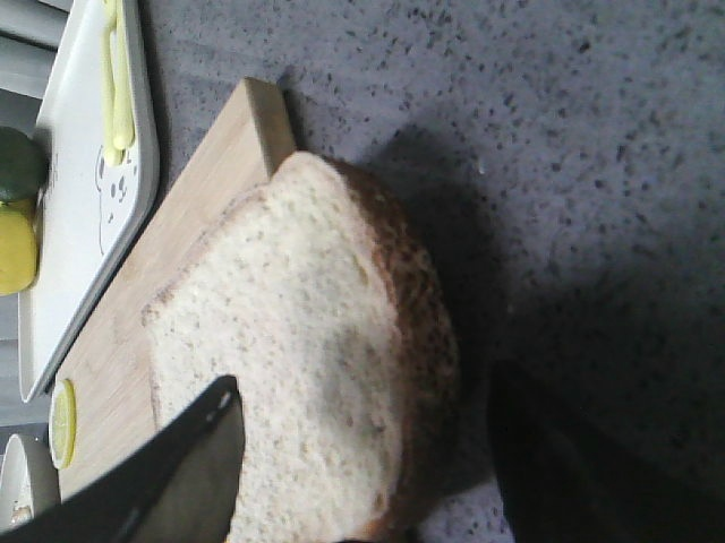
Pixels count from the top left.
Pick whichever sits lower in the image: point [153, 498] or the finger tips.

point [153, 498]

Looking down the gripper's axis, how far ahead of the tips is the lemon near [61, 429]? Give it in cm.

21

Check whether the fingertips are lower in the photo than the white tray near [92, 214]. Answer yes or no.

yes

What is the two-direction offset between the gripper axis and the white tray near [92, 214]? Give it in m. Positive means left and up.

0.21, -0.05

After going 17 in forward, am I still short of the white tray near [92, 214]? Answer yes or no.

no

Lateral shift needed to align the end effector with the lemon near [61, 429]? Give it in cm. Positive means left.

20

